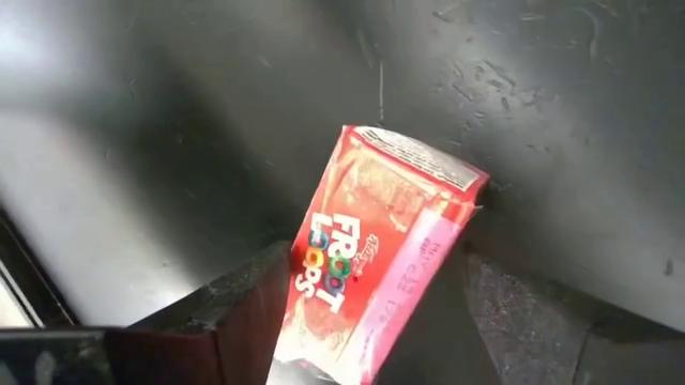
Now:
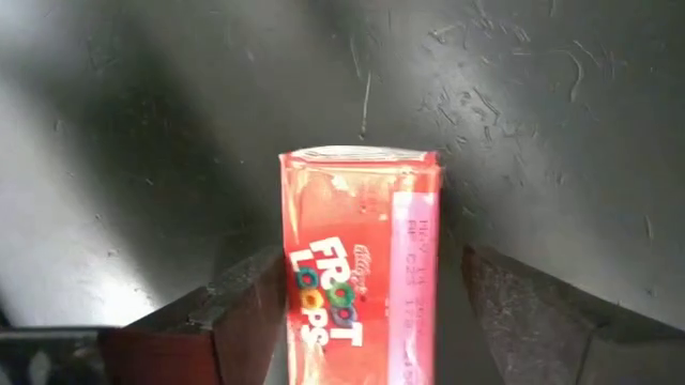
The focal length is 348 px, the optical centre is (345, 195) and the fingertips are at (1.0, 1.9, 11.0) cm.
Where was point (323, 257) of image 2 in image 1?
[340, 230]
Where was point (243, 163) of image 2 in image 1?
[273, 165]
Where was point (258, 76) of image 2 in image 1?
[274, 79]
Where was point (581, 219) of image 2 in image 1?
[615, 178]
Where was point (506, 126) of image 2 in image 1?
[524, 95]
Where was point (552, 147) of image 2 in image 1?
[575, 107]
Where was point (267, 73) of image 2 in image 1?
[281, 75]
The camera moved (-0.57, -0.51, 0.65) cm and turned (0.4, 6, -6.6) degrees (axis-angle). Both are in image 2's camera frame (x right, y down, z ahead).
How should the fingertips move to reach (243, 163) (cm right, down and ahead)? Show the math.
Same point in image 1: (273, 165)
Lens distortion: small
With the camera's turn undone = (273, 165) rotated by (-0.4, -6, 6.6) degrees = (238, 156)
Shift in y = 156 − 163 = -7 px, too small to triangulate
Depth by eye ≈ 22.4 cm
Right of the camera = (x − centre x) × depth ÷ focal length = (243 − 345) × 22.4 ÷ 348 = -6.6 cm
Down from the camera = (y − centre y) × depth ÷ focal length = (163 − 195) × 22.4 ÷ 348 = -2.1 cm
From the fingertips = (right, down, depth) − fingertips = (-6.6, -2.1, 22.4) − (1.0, 1.9, 11.0) = (-7.6, -4.0, 11.4) cm
Between the fingers? no
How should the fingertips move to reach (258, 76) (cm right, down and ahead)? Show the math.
Same point in image 1: (274, 79)
Lens distortion: small
With the camera's turn undone = (274, 79) rotated by (-0.4, -6, 6.6) degrees = (250, 69)
Shift in x = 250 − 258 = -8 px, too small to triangulate
Depth by eye ≈ 21.5 cm
Right of the camera = (x − centre x) × depth ÷ focal length = (258 − 345) × 21.5 ÷ 348 = -5.4 cm
Down from the camera = (y − centre y) × depth ÷ focal length = (76 − 195) × 21.5 ÷ 348 = -7.4 cm
From the fingertips = (right, down, depth) − fingertips = (-5.4, -7.4, 21.5) − (1.0, 1.9, 11.0) = (-6.4, -9.3, 10.5) cm
Between the fingers? no
